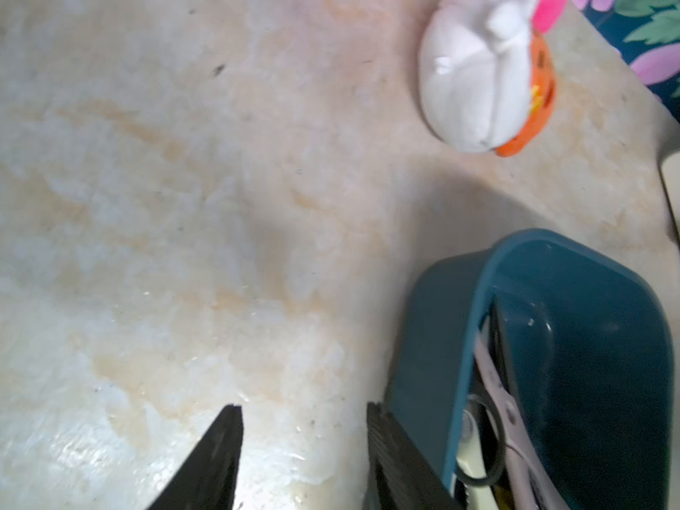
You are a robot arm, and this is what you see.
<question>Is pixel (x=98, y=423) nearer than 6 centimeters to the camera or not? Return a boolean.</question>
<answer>false</answer>
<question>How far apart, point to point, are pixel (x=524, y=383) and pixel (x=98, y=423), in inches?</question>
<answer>Estimated: 11.0 inches.</answer>
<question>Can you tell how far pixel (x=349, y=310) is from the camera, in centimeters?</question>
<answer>18.3 centimeters.</answer>
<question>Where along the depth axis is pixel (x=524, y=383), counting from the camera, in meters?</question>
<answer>Maybe 0.233 meters.</answer>
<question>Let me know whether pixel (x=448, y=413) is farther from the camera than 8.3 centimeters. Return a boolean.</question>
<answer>true</answer>
